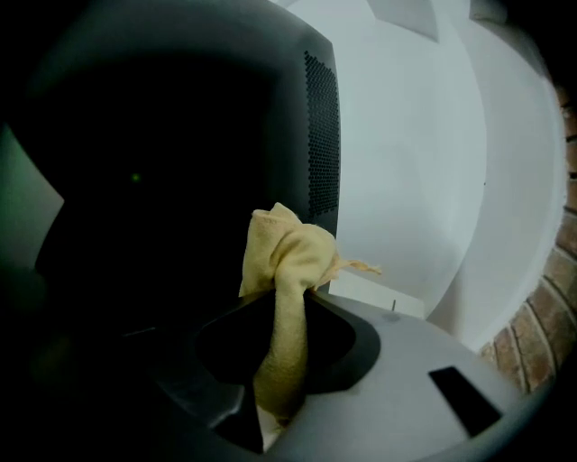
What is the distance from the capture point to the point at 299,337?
8.3 centimetres

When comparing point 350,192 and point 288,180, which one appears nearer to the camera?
point 288,180

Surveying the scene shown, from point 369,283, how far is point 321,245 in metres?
0.299

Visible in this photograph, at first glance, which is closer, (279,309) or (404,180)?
(279,309)

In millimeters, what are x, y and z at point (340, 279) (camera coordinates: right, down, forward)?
(135, 138, 336)

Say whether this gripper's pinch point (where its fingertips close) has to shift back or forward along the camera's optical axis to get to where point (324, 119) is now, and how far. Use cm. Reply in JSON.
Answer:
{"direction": "forward", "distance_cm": 2.2}

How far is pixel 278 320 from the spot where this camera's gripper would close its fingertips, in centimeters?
2.4

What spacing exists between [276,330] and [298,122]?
17.9 cm

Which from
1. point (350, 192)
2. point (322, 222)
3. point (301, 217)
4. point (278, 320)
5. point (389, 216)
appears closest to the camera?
point (278, 320)

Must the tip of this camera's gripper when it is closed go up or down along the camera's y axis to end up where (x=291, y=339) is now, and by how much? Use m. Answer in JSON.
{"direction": "down", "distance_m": 0.028}

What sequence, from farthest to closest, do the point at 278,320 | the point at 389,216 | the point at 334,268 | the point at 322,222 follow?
the point at 389,216 → the point at 322,222 → the point at 334,268 → the point at 278,320

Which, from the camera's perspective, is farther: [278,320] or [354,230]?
[354,230]

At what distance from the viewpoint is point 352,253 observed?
429 millimetres

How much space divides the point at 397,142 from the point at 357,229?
0.278 meters

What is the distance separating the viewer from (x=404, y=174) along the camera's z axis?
0.276 metres

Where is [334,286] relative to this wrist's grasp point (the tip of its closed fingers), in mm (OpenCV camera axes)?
(121, 94, 208)

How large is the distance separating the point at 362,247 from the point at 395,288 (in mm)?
164

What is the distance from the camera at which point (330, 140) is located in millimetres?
144

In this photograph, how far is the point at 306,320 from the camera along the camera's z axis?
8.9 centimetres

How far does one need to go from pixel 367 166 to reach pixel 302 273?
386 millimetres

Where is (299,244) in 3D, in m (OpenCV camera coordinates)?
(0.008, 0.013, 0.106)

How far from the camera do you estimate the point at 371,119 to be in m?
0.288

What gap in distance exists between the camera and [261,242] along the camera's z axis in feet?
0.339

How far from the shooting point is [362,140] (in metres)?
0.326

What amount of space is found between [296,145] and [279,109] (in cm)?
3.5

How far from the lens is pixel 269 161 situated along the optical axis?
0.341ft

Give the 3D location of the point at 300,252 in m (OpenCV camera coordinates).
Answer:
(0.009, 0.019, 0.104)
